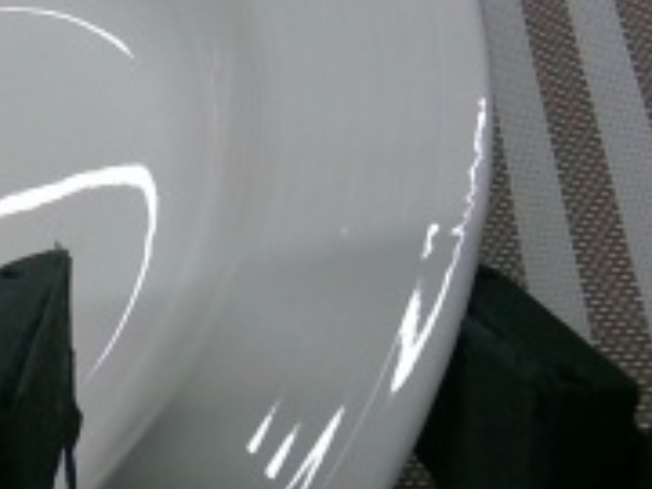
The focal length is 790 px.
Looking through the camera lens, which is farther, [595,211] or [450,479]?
[595,211]

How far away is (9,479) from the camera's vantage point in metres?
0.066

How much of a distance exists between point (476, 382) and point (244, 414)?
0.024 metres

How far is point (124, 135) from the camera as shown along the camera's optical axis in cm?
14.2

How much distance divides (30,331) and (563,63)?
0.186 meters

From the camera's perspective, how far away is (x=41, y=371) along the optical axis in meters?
0.075

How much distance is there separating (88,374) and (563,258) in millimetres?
124

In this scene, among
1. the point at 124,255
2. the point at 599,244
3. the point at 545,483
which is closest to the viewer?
the point at 545,483

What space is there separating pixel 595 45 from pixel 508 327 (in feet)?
0.549

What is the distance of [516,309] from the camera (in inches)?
3.42

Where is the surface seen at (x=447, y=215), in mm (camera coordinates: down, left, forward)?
(-3, -12, 85)

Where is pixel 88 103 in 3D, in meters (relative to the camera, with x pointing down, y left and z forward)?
(-0.028, 0.047, 0.151)

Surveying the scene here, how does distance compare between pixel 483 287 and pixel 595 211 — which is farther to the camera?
pixel 595 211

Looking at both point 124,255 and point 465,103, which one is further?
point 124,255

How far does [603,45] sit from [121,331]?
16.4cm

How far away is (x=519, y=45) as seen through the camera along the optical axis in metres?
0.234

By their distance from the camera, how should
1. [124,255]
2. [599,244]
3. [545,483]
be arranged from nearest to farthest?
1. [545,483]
2. [124,255]
3. [599,244]

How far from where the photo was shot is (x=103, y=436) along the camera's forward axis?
10.2cm

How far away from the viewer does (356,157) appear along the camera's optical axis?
9.1 centimetres

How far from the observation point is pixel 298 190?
92 mm

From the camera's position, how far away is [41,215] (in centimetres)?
14.2

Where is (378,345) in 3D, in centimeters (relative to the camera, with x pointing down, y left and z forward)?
(1.0, -0.5, 8.3)
